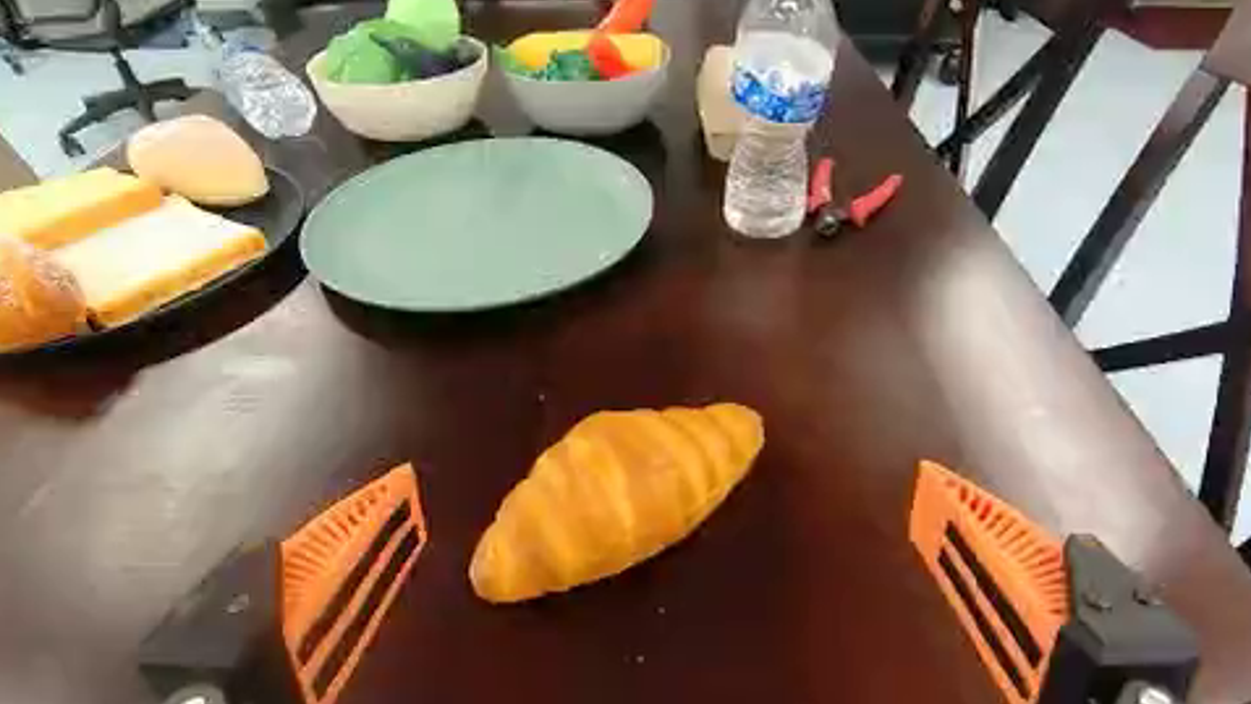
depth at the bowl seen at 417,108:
56 cm.
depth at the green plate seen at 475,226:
47 cm.
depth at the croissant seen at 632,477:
25 cm.
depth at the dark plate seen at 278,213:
48 cm.
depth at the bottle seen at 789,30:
37 cm.
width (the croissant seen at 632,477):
6 cm.
